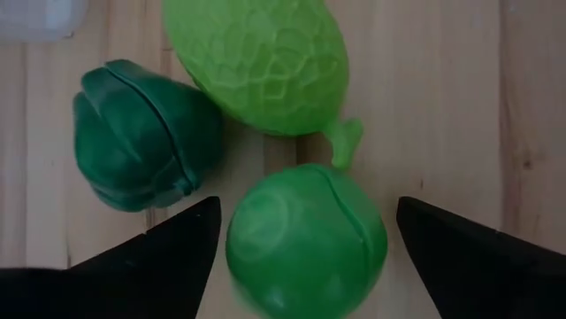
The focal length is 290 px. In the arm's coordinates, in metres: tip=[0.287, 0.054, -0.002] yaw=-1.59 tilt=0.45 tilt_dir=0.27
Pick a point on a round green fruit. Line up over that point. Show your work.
Round green fruit: pixel (304, 239)
Going straight down, the gripper lands at: (311, 212)
Gap right in the picture ≈ 0.000 m
Gap up in the picture ≈ -0.004 m
Picture right, in the arm's axes = (cos(yaw), sin(yaw)) = (cos(-1.59), sin(-1.59)) = (-0.019, -1.000)
Picture up, in the arm's axes = (-sin(yaw), cos(yaw)) = (1.000, -0.019)
Move = gap right × picture right + gap up × picture up = 0.000 × (-0.019, -1.000) + (-0.004) × (1.000, -0.019) = (-0.004, 0.000) m
New position = tip + move = (0.287, 0.054) + (-0.004, 0.000) = (0.283, 0.054) m
Length of the move = √((-0.004)² + 0.000²) = 0.004 m
Lined up already (within 0.02 m)? 0.004 < 0.02, so yes
